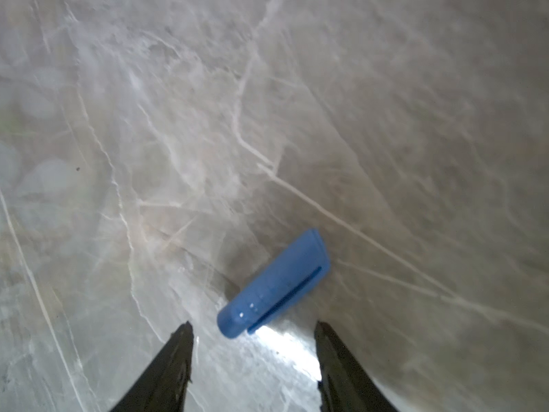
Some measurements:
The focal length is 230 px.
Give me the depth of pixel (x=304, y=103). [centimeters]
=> Pixel (x=304, y=103) sits about 9.3 cm away.
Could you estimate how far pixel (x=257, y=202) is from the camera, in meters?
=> Close to 0.102 m.
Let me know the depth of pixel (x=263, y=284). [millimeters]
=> 96 mm from the camera.
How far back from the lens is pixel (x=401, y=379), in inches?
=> 3.7 in.
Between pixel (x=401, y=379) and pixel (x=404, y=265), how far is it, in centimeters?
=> Looks like 4.2 cm.
